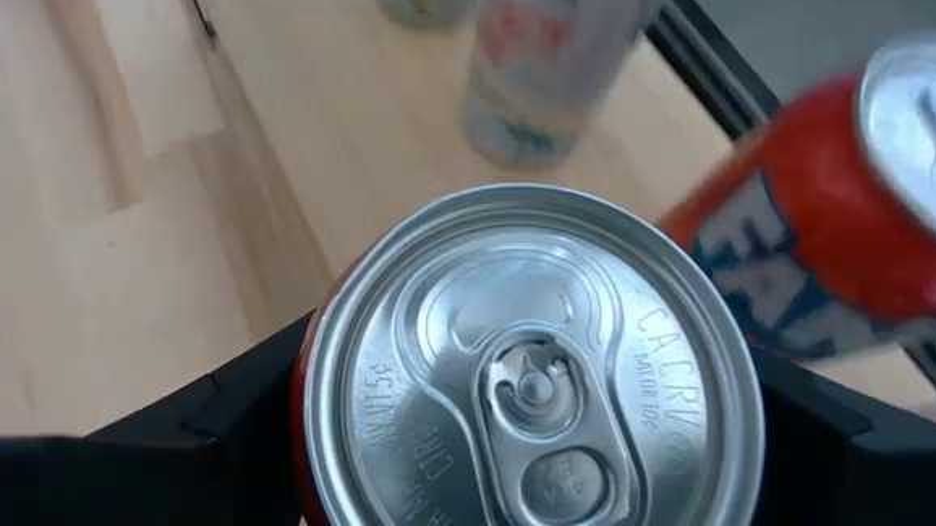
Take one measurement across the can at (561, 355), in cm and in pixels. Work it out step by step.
Actual span ≈ 5.7 cm
Edge pixels: (302, 355), (747, 355)
Span in the image = 747 − 302 = 445 px
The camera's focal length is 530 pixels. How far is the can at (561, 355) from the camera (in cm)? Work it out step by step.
Distance = focal length × actual span / span in the image = 530 × 5.7 / 445 = 6.8 cm
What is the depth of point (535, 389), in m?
0.062
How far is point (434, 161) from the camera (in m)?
0.235
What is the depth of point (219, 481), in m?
0.060
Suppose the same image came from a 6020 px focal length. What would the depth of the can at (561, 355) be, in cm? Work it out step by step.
Distance = focal length × actual span / span in the image = 6020 × 5.7 / 445 = 77.1 cm
